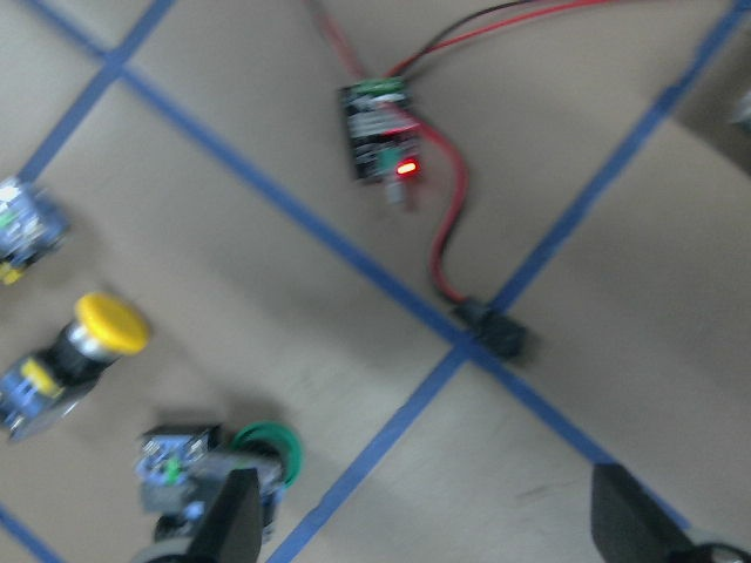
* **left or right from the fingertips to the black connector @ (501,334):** right
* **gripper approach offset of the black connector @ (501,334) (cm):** 12
